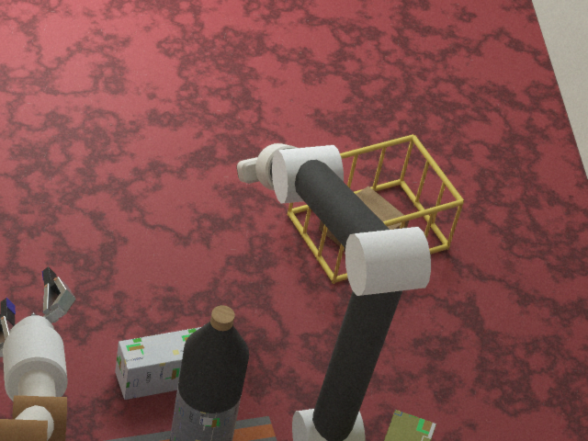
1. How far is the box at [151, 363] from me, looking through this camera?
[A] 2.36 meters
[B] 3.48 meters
A
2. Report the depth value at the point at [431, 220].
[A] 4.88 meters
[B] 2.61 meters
B
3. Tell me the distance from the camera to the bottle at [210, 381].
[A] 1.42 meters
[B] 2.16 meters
B
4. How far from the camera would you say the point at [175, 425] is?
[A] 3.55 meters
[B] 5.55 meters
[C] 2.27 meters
C
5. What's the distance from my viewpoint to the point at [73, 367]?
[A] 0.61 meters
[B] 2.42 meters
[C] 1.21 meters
B
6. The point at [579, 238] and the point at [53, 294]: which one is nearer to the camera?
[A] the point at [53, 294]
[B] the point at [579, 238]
A
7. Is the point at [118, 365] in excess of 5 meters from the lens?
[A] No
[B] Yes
A
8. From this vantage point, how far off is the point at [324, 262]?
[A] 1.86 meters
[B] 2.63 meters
B
